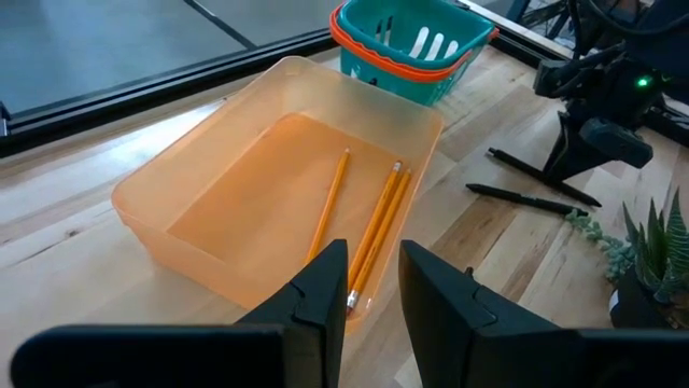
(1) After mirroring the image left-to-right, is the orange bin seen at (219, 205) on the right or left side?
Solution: Right.
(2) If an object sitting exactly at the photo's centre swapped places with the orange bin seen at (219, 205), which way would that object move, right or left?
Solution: Left.
